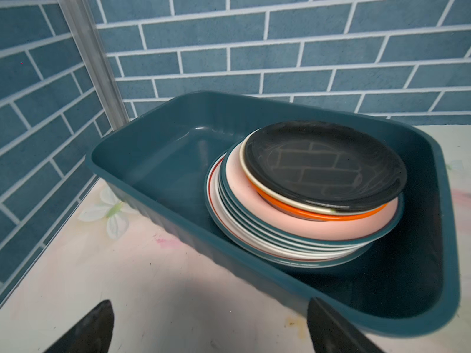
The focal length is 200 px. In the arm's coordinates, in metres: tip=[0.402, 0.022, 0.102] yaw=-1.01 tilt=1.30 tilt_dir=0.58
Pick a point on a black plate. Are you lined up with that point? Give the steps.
Black plate: pixel (321, 163)
Where the gripper would land if lowered straight down: below the picture
Gap right in the picture ≈ 0.123 m
Gap up in the picture ≈ 0.142 m
Picture right, in the arm's axes = (cos(yaw), sin(yaw)) = (cos(-1.01), sin(-1.01)) = (0.532, -0.847)
Picture up, in the arm's axes = (-sin(yaw), cos(yaw)) = (0.847, 0.532)
Move = gap right × picture right + gap up × picture up = 0.123 × (0.532, -0.847) + 0.142 × (0.847, 0.532) = (0.186, -0.029) m
Goal = tip + move = (0.402, 0.022) + (0.186, -0.029) = (0.588, -0.007) m
Length of the move = √(0.186² + (-0.029)²) = 0.188 m
Lined up (within 0.02 m)? 0.188 ≥ 0.02, so no
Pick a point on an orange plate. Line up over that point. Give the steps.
Orange plate: pixel (290, 210)
Where the gripper would land if lowered straight down: below the picture
Gap right in the picture ≈ 0.074 m
Gap up in the picture ≈ 0.088 m
Picture right, in the arm's axes = (cos(yaw), sin(yaw)) = (cos(-1.01), sin(-1.01)) = (0.532, -0.847)
Picture up, in the arm's axes = (-sin(yaw), cos(yaw)) = (0.847, 0.532)
Move = gap right × picture right + gap up × picture up = 0.074 × (0.532, -0.847) + 0.088 × (0.847, 0.532) = (0.114, -0.016) m
Goal = tip + move = (0.402, 0.022) + (0.114, -0.016) = (0.516, 0.006) m
Length of the move = √(0.114² + (-0.016)²) = 0.115 m
Lined up before moving (within 0.02 m)? 0.115 ≥ 0.02, so no
